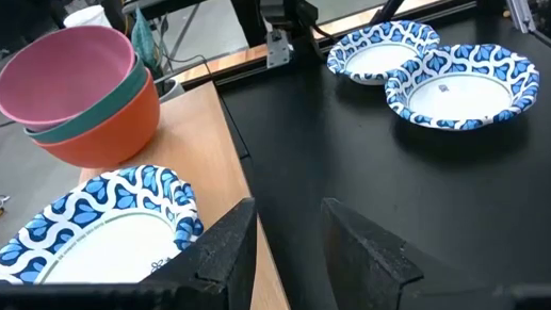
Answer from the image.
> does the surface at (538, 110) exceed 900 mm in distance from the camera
no
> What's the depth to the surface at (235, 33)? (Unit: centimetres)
approximately 319.2 cm
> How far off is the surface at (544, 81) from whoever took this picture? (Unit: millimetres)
approximately 503 mm
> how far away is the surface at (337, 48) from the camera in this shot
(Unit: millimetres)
approximately 670 mm
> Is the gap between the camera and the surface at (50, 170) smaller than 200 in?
yes
